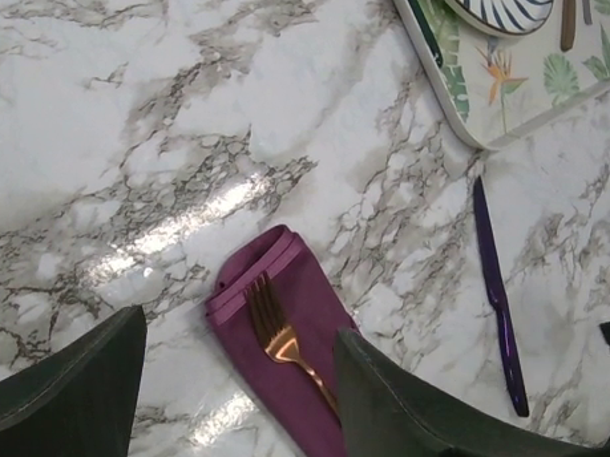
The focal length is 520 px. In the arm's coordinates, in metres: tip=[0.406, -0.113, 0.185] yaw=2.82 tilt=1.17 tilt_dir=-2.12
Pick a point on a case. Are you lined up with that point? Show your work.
Case: pixel (238, 342)
Spot straight below the gripper: (109, 369)
Offset right in the picture ≈ 0.074 m
Offset up in the picture ≈ 0.018 m
Picture right, in the arm's axes = (cos(yaw), sin(yaw)) = (cos(2.82), sin(2.82)) = (-0.949, 0.316)
Picture up, in the arm's axes = (-sin(yaw), cos(yaw)) = (-0.316, -0.949)
Move = offset right × picture right + offset up × picture up = 0.074 × (-0.949, 0.316) + 0.018 × (-0.316, -0.949) = (-0.076, 0.006) m
New position = tip + move = (0.406, -0.113) + (-0.076, 0.006) = (0.330, -0.107) m
Distance to move = √((-0.076)² + 0.006²) = 0.076 m
Lined up (within 0.02 m)? 0.076 ≥ 0.02, so no
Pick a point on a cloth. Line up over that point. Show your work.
Cloth: pixel (315, 314)
Spot straight below the gripper: (109, 369)
Offset right in the picture ≈ 0.131 m
Offset up in the picture ≈ 0.040 m
Picture right, in the arm's axes = (cos(yaw), sin(yaw)) = (cos(2.82), sin(2.82)) = (-0.949, 0.316)
Picture up, in the arm's axes = (-sin(yaw), cos(yaw)) = (-0.316, -0.949)
Move = offset right × picture right + offset up × picture up = 0.131 × (-0.949, 0.316) + 0.040 × (-0.316, -0.949) = (-0.137, 0.003) m
New position = tip + move = (0.406, -0.113) + (-0.137, 0.003) = (0.269, -0.110) m
Distance to move = √((-0.137)² + 0.003²) = 0.137 m
Lined up already (within 0.02 m)? 0.137 ≥ 0.02, so no
